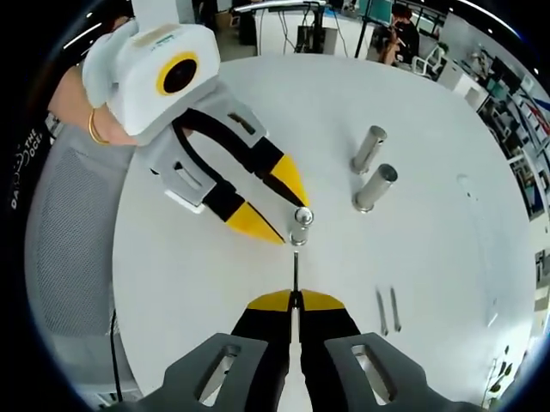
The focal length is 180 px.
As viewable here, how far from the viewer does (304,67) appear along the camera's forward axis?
0.322 metres

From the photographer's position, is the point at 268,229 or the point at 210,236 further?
the point at 210,236

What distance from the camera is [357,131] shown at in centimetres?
23.8

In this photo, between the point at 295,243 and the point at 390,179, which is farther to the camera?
the point at 295,243

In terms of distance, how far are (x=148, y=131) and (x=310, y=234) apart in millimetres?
165

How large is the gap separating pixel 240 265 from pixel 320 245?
0.268 ft

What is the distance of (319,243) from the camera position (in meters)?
0.176

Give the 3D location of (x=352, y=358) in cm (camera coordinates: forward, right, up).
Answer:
(4.3, 2.2, -5.0)

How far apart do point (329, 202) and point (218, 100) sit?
0.147 m

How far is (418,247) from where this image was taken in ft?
0.566

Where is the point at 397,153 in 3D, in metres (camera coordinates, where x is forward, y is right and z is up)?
(0.226, 0.164, 0.083)

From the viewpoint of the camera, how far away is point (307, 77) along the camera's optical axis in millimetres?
300

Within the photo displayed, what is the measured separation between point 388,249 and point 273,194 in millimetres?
140

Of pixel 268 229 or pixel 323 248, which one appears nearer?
pixel 268 229

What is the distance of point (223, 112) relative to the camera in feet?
0.384

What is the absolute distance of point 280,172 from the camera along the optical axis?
0.134 meters

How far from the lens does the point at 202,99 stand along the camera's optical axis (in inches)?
4.23

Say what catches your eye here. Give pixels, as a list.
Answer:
- cotter pin (294,270)
